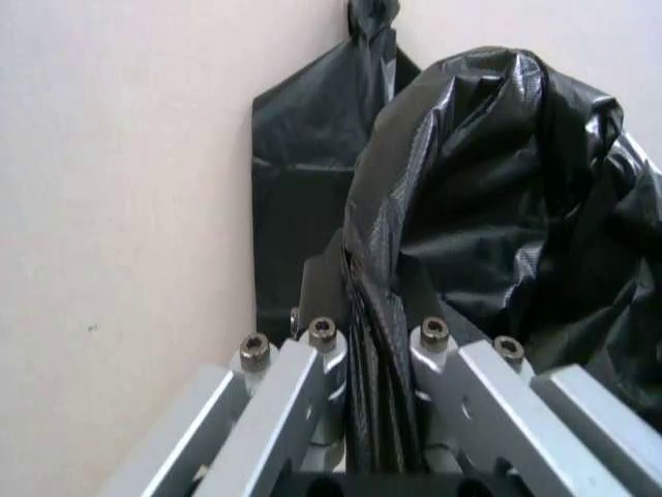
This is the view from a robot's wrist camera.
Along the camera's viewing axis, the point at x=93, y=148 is 31cm out.
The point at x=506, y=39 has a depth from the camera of 51cm.
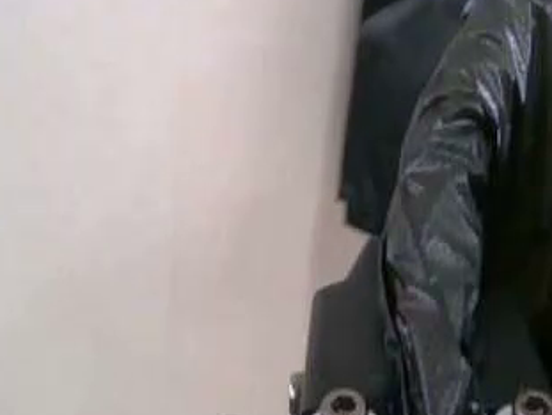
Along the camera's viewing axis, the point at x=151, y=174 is 42cm out.
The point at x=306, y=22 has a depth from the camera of 39cm.
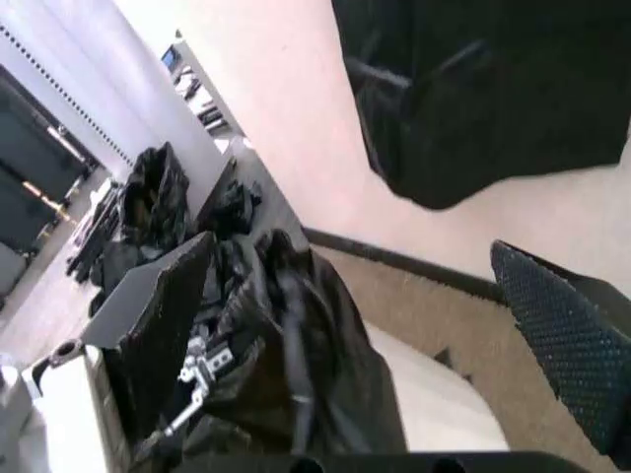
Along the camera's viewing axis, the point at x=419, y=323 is 73cm out.
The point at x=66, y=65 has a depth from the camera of 100cm.
